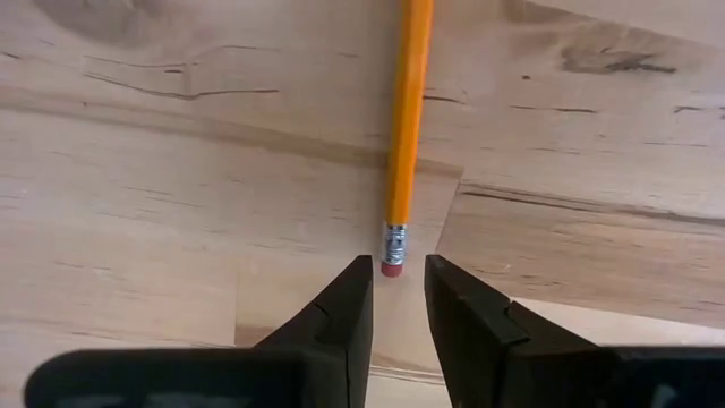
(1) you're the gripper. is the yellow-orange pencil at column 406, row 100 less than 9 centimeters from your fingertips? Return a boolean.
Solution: true
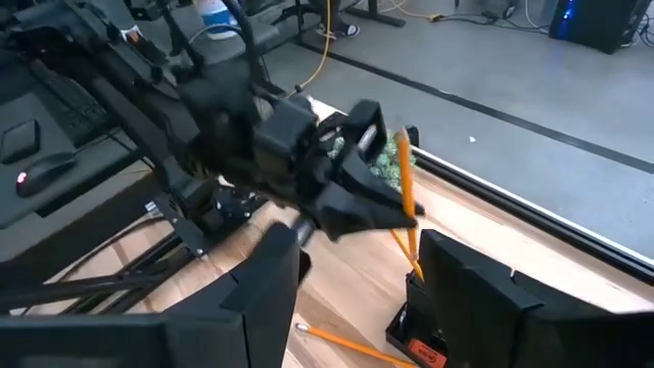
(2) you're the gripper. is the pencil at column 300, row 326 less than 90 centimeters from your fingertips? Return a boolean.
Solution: true
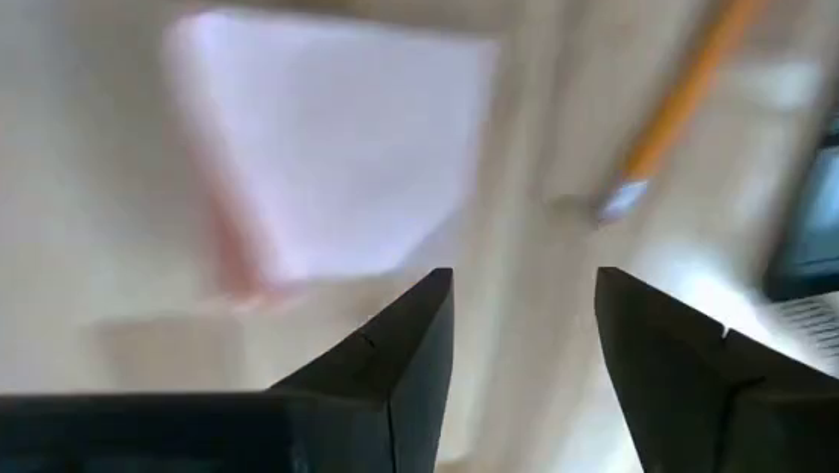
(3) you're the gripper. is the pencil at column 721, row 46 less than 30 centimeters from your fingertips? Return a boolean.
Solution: true
